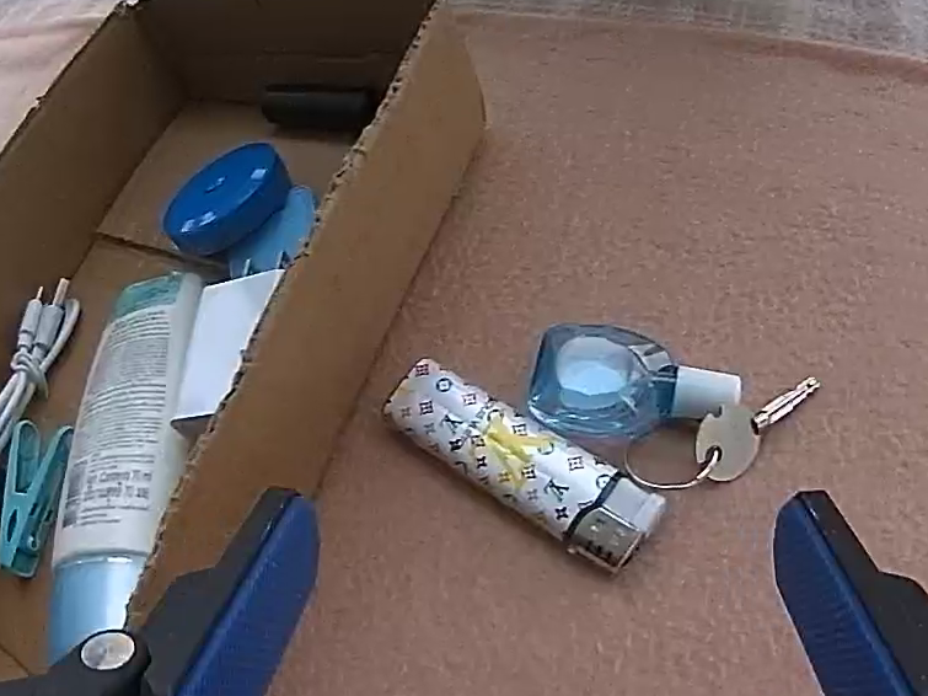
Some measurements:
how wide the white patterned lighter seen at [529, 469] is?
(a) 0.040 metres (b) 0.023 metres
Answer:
b
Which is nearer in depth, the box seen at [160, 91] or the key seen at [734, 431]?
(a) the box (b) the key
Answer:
b
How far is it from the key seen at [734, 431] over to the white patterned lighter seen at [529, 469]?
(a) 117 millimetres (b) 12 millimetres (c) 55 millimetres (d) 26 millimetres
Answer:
c
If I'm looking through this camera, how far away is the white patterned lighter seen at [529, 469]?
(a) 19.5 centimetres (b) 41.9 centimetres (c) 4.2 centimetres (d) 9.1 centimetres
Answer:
a
